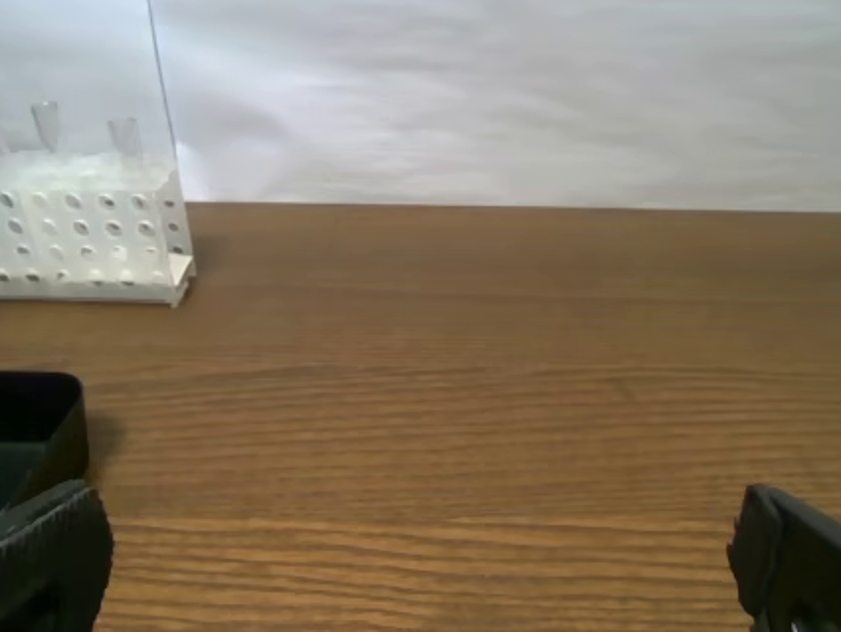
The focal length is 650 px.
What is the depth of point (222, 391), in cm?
38.8
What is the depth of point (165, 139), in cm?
58.9
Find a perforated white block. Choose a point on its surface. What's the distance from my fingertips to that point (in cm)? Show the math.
Where the fingertips would meet: at (424, 517), depth ≈ 9.8 cm
Perforated white block: at (50, 236), depth ≈ 43.9 cm
Forward = object depth - fingertip depth = 43.9 - 9.8 = 34.1 cm
Right of the fingertips ≈ -25.4 cm
Down from the fingertips ≈ -9.0 cm
Total distance = sqrt(forward^2 + right^2 + down^2) = sqrt(34.1^2 + (-25.4)^2 + (-9.0)^2) = 43.5 cm
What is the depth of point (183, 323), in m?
0.446
